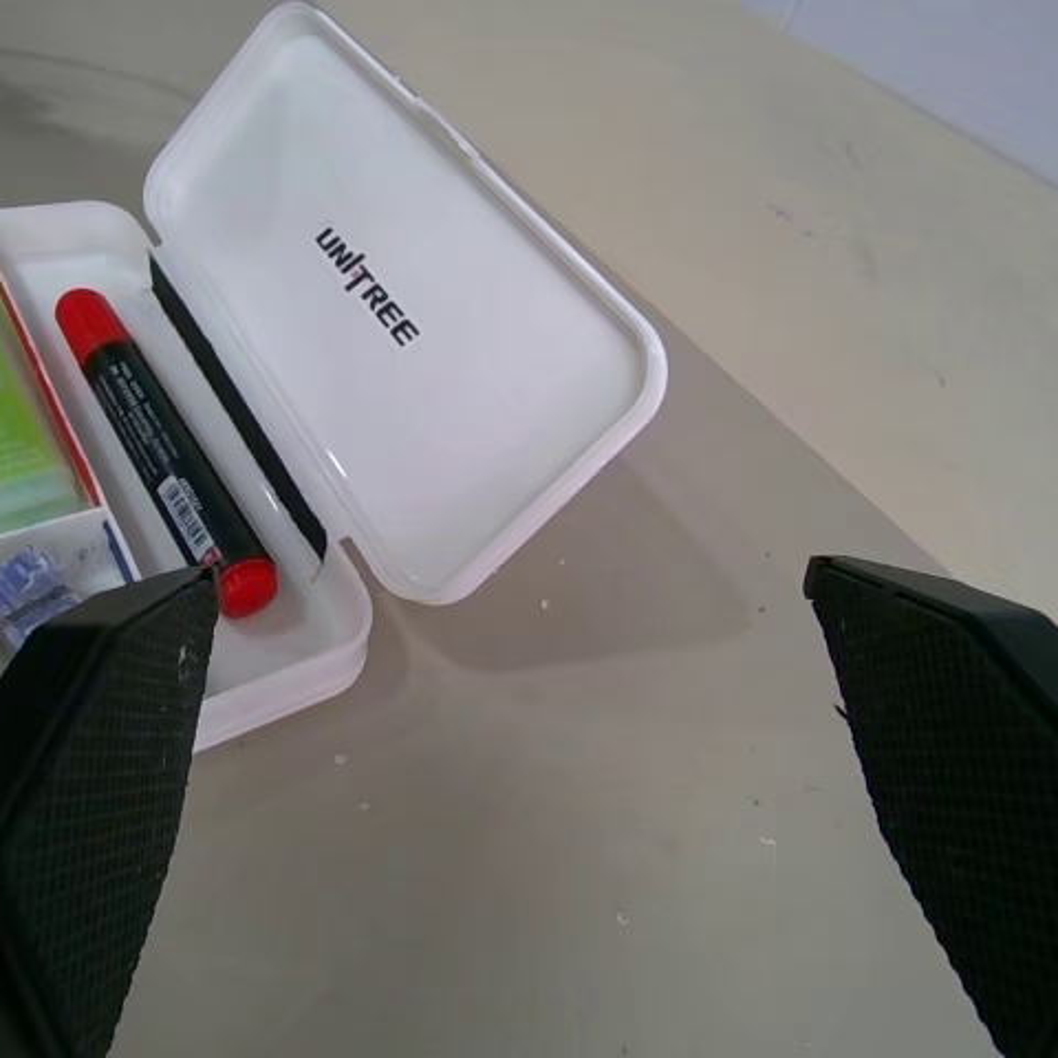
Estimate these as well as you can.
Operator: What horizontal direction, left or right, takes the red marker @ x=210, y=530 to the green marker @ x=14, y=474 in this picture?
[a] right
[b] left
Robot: [b] left
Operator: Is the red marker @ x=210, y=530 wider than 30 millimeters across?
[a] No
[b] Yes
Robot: [a] No
